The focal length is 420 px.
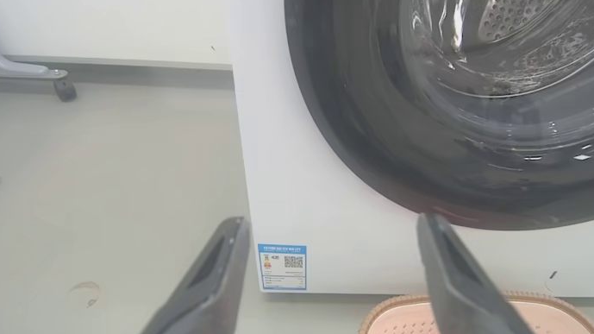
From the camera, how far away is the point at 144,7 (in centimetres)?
108.4

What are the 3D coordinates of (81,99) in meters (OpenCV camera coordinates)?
(-0.569, -0.176, 1.193)

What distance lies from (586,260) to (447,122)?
346 millimetres

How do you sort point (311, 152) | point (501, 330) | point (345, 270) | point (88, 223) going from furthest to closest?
point (88, 223) > point (345, 270) > point (311, 152) > point (501, 330)

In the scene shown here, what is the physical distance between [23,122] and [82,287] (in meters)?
0.596

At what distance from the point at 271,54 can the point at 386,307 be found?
30.9cm

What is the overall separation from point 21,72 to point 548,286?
4.382 feet

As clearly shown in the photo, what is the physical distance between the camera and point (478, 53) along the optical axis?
0.413 metres

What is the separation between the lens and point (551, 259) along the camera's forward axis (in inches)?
22.23

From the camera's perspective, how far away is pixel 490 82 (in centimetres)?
42.8

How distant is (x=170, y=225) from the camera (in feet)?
2.678

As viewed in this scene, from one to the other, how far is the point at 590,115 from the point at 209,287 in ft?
1.474

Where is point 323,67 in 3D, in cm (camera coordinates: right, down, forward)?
(2.4, -8.7, 38.1)

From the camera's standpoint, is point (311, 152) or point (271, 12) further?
point (311, 152)

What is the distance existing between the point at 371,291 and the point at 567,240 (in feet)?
0.951

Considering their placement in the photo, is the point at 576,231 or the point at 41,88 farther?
the point at 41,88

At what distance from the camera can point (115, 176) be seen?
934 millimetres

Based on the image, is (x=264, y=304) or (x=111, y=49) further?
(x=111, y=49)

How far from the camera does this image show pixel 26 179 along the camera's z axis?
0.928 meters

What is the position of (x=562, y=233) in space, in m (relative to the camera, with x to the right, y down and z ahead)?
(0.355, 0.088, 0.529)

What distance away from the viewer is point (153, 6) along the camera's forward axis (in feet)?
3.535

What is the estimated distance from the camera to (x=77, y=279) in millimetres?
720

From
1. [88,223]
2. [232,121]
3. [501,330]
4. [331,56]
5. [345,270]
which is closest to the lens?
[501,330]
